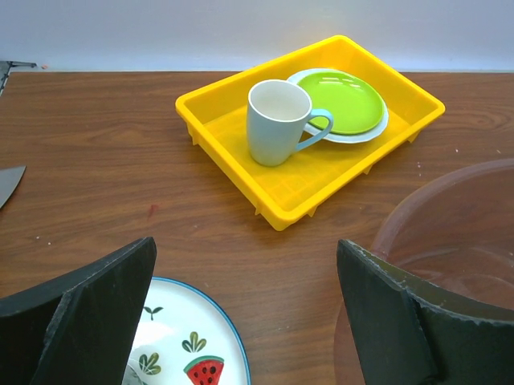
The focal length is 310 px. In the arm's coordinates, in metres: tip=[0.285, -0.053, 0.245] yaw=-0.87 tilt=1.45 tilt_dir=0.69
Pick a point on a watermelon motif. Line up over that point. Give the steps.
Watermelon motif: at (204, 369)
Spot straight below the gripper: (232, 328)
Error right in the image ≈ -0.024 m
Error up in the image ≈ -0.033 m
Image right, in the arm's axes = (cos(yaw), sin(yaw)) = (cos(-0.87), sin(-0.87)) = (0.645, -0.764)
Image up, in the arm's axes = (-sin(yaw), cos(yaw)) = (0.764, 0.645)
Move = error right * image right + error up * image up = -0.024 * (0.645, -0.764) + (-0.033) * (0.764, 0.645) = (-0.041, -0.003) m
Target = tip + move = (0.285, -0.053) + (-0.041, -0.003) = (0.244, -0.056) m
Distance to move = sqrt((-0.041)^2 + (-0.003)^2) = 0.041 m
Lined up already (within 0.02 m)? 0.041 >= 0.02, so no
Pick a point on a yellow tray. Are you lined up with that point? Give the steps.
Yellow tray: at (287, 192)
Spot straight below the gripper: (232, 328)
Error right in the image ≈ 0.071 m
Error up in the image ≈ 0.198 m
Image right, in the arm's axes = (cos(yaw), sin(yaw)) = (cos(-0.87), sin(-0.87)) = (0.645, -0.764)
Image up, in the arm's axes = (-sin(yaw), cos(yaw)) = (0.764, 0.645)
Move = error right * image right + error up * image up = 0.071 * (0.645, -0.764) + 0.198 * (0.764, 0.645) = (0.197, 0.073) m
Target = tip + move = (0.285, -0.053) + (0.197, 0.073) = (0.482, 0.020) m
Distance to move = sqrt(0.197^2 + 0.073^2) = 0.210 m
Lined up (within 0.02 m)? 0.210 >= 0.02, so no
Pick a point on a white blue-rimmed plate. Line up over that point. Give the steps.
White blue-rimmed plate: at (188, 344)
Spot straight below the gripper: (232, 328)
Error right in the image ≈ -0.041 m
Error up in the image ≈ -0.013 m
Image right, in the arm's axes = (cos(yaw), sin(yaw)) = (cos(-0.87), sin(-0.87)) = (0.645, -0.764)
Image up, in the arm's axes = (-sin(yaw), cos(yaw)) = (0.764, 0.645)
Move = error right * image right + error up * image up = -0.041 * (0.645, -0.764) + (-0.013) * (0.764, 0.645) = (-0.036, 0.023) m
Target = tip + move = (0.285, -0.053) + (-0.036, 0.023) = (0.249, -0.030) m
Distance to move = sqrt((-0.036)^2 + 0.023^2) = 0.043 m
Lined up already (within 0.02 m)? 0.043 >= 0.02, so no
